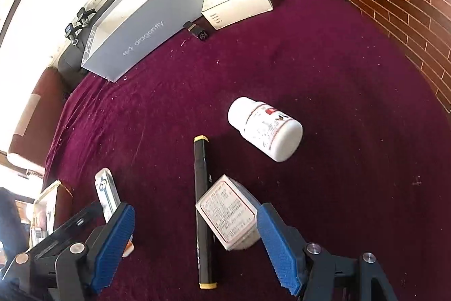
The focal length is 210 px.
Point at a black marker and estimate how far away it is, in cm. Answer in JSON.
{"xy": [205, 237], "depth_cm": 17.0}
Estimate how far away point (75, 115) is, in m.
0.57
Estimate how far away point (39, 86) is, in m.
1.39
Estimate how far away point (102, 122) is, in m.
0.42
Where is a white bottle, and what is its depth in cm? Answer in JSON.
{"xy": [265, 127], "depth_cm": 15.3}
